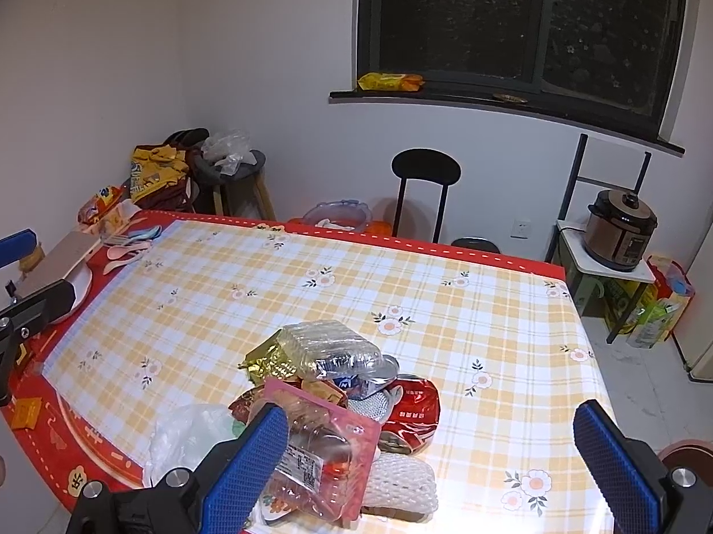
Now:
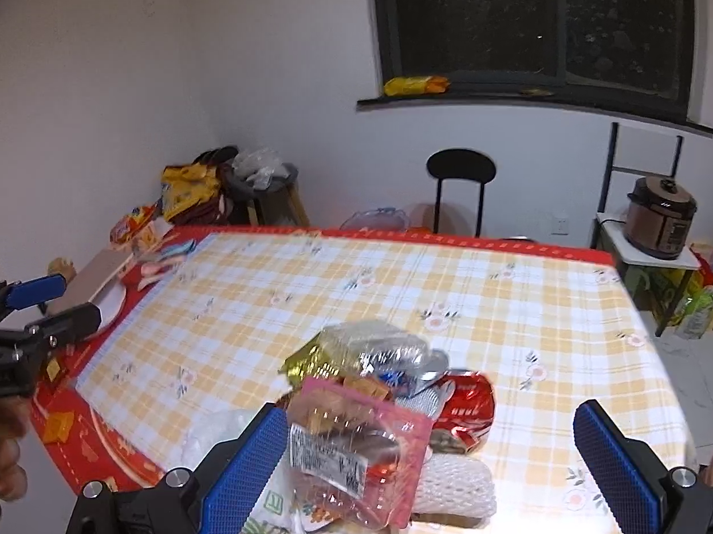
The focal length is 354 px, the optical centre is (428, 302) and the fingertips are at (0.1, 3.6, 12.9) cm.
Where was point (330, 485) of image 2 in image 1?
[289, 480]
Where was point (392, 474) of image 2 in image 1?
[345, 473]
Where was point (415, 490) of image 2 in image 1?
[365, 486]
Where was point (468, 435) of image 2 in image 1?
[414, 437]
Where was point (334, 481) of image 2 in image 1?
[292, 476]
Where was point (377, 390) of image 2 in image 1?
[332, 394]
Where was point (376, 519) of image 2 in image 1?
[330, 512]
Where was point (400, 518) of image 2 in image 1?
[351, 511]
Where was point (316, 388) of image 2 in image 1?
[277, 389]
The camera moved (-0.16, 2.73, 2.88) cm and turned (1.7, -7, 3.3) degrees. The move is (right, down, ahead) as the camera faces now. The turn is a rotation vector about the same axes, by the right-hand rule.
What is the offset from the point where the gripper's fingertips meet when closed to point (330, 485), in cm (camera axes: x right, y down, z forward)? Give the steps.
In image 1: (289, 480)
Lens distortion: too large to triangulate
Depth ≈ 27.6 cm
Right of the camera ≈ -8.7 cm
Down from the camera ≈ 16.3 cm
Offset = (right, down, depth) - fingertips = (-8.7, 16.3, 27.6) - (0.1, 3.6, 12.9) = (-8.8, 12.7, 14.7) cm
Is that point where the fingertips would close? no
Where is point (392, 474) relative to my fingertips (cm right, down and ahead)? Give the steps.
In image 1: (345, 473)
Lens distortion: too large to triangulate
Depth ≈ 27.7 cm
Right of the camera ≈ -3.1 cm
Down from the camera ≈ 14.8 cm
Offset = (right, down, depth) - fingertips = (-3.1, 14.8, 27.7) - (0.1, 3.6, 12.9) = (-3.2, 11.2, 14.8) cm
Is that point where the fingertips would close? no
